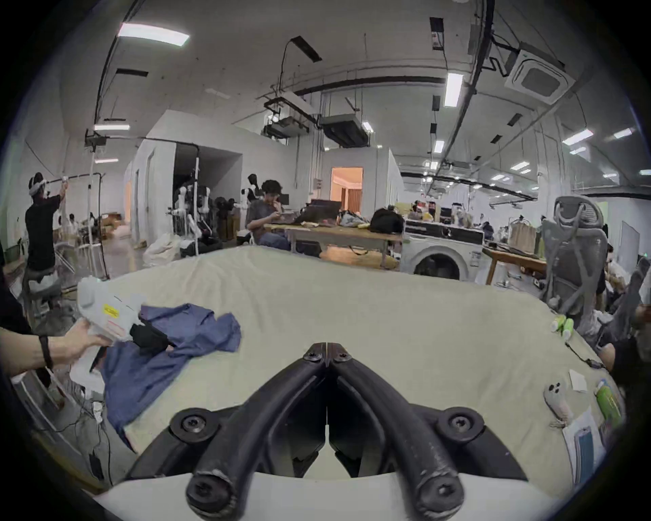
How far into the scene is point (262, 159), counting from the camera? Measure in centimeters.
495
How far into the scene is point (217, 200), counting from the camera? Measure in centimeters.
432
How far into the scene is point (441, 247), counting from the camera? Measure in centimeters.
115
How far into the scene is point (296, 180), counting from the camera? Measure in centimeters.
606
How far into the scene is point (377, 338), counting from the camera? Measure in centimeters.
44
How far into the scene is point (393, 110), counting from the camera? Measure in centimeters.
552
